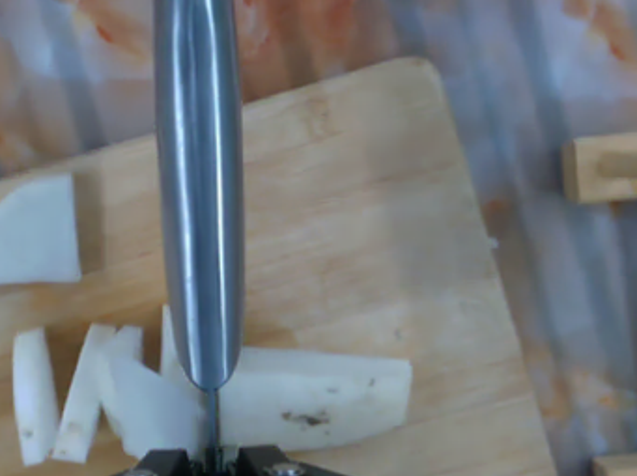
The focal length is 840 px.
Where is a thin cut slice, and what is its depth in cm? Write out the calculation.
Location: (307, 400)
Edge pixels: (311, 449), (318, 354)
Apparent size = √((318 − 311)² + (449 − 354)²) = 95 px
Actual size ≈ 3.2 cm
Depth = focal length × actual size ÷ apparent size = 840 × 3.2 ÷ 95 = 28.3 cm
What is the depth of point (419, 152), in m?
0.286
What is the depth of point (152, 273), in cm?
29.2
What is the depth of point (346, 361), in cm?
27.5
